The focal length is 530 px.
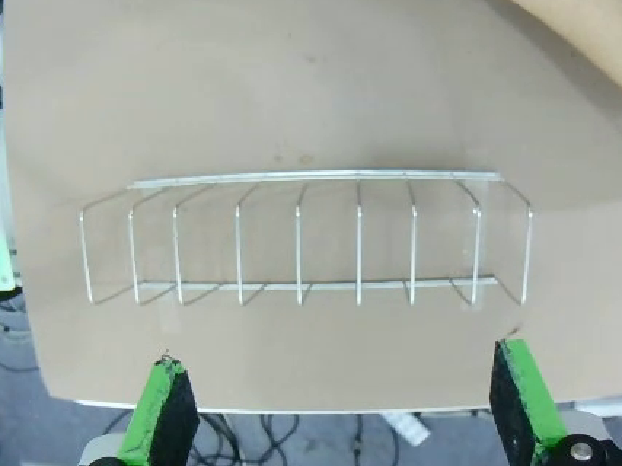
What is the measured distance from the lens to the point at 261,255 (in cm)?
43.0

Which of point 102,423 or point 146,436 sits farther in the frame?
point 102,423

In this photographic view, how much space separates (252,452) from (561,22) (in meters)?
1.472

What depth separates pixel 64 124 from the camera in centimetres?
42.9

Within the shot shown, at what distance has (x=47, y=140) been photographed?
0.433 m

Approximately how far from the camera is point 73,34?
413mm

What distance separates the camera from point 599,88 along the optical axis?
1.233 feet

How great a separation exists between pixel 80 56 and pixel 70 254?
6.94 inches

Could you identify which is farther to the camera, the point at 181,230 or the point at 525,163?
the point at 181,230

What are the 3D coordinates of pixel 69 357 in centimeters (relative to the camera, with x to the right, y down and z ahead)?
(-23.9, 11.9, 47.2)

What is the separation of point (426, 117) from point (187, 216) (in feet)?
0.684

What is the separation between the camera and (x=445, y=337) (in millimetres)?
429

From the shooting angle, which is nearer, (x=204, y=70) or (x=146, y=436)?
(x=146, y=436)

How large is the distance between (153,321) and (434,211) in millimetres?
260

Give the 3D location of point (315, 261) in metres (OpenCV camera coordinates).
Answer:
(0.003, 0.023, 0.427)

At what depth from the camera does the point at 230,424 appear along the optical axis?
1477 millimetres

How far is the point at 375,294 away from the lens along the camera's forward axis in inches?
16.80
